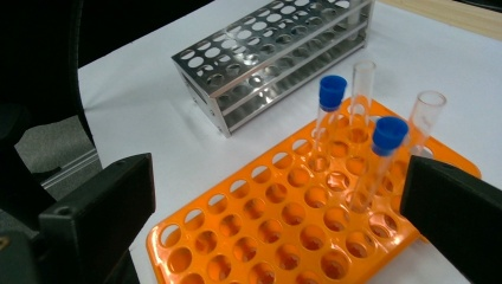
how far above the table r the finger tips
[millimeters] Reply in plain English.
I'd estimate 150 mm.
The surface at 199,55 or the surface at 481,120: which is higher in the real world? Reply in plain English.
It's the surface at 199,55.
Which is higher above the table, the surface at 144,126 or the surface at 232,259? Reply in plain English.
The surface at 232,259 is higher.
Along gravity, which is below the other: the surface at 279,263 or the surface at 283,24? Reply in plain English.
It's the surface at 279,263.
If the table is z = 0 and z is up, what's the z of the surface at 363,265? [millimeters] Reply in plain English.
Its height is 50 mm.
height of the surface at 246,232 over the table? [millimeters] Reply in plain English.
Its height is 50 mm.
